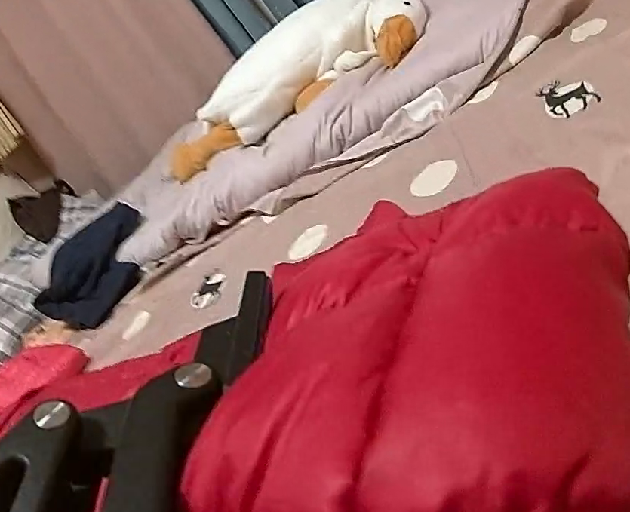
relative depth point (113,171) wrt point (330,33) - 92.3cm
point (590,20) z distance from camera - 53.4cm
line length point (501,16) to point (570,276) - 73.8cm
Distance (point (40,113), point (590,20)) - 198.4cm
depth of point (40,113) - 168.1cm
point (570,276) camera range - 7.1cm
viewer distance to point (501,16) - 64.2cm
